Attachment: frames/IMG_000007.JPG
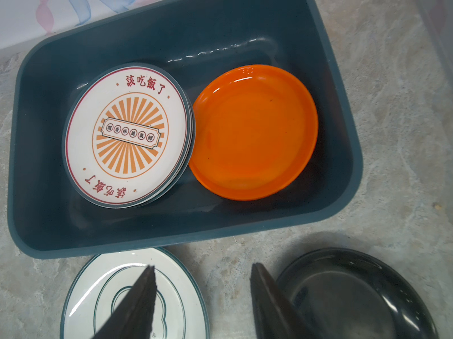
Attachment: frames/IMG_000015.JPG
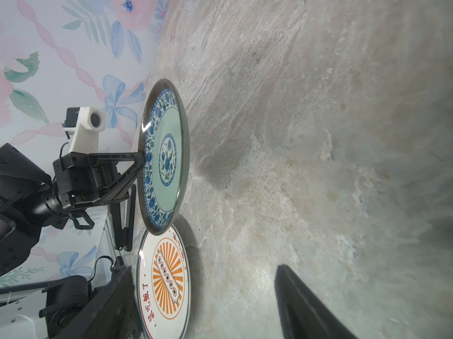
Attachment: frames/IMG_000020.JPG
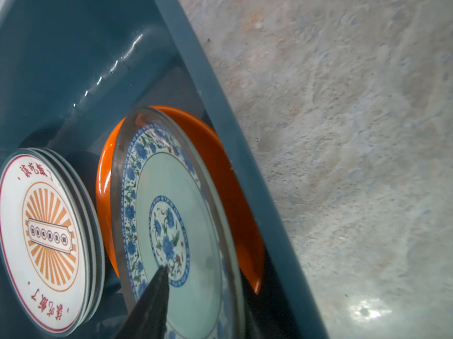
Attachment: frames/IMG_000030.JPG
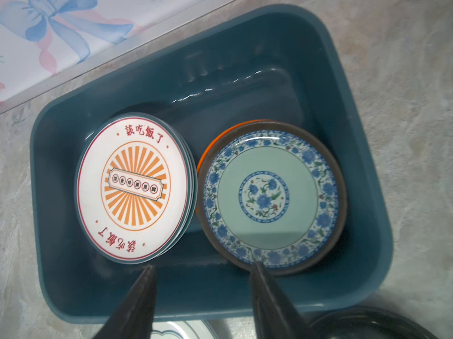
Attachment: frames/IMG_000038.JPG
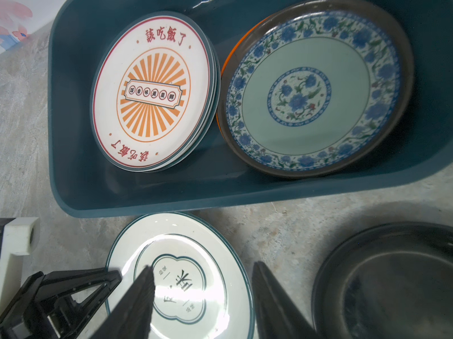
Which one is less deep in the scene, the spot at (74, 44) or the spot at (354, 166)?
The spot at (354, 166), by the look of it.
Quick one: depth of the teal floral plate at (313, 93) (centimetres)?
Maybe 19.4 centimeters.
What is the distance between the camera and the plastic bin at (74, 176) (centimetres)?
The camera is 21.2 centimeters from the plastic bin at (74, 176).
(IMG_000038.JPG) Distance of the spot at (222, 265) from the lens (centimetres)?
20.3 centimeters or so.
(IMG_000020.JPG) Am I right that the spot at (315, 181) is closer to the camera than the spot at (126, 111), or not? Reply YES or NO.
YES
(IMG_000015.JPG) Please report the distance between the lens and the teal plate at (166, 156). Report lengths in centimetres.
Estimated at 20.4 centimeters.
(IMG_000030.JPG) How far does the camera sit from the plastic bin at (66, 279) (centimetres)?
It's 21.9 centimeters away.
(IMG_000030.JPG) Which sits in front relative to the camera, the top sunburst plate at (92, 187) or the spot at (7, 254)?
The top sunburst plate at (92, 187) is in front.
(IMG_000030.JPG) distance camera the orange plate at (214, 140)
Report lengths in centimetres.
23.0 centimeters from the camera.
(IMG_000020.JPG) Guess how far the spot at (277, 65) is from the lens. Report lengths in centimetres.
Somewhere near 12.8 centimeters.
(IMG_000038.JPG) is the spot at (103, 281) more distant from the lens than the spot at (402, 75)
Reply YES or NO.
YES
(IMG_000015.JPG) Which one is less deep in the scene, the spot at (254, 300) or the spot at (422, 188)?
The spot at (422, 188) sits closer.
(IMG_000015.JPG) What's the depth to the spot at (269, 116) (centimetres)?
22.3 centimeters, roughly.
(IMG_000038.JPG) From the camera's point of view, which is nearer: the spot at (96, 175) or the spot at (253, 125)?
The spot at (253, 125), it seems.
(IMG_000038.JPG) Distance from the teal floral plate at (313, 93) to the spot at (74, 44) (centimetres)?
Looks like 30.2 centimeters.
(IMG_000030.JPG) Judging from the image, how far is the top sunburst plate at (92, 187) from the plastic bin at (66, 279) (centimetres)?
Roughly 11.2 centimeters.
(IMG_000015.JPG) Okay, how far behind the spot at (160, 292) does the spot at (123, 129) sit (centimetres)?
27.0 centimeters farther.
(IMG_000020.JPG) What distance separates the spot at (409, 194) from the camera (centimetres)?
Looks like 11.6 centimeters.
